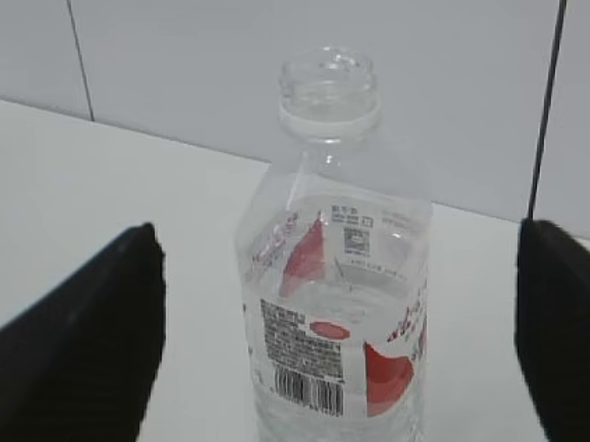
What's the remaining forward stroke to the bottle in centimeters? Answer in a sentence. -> The forward offset of the bottle from the gripper's fingertips along the gripper's axis is 8.6 cm.
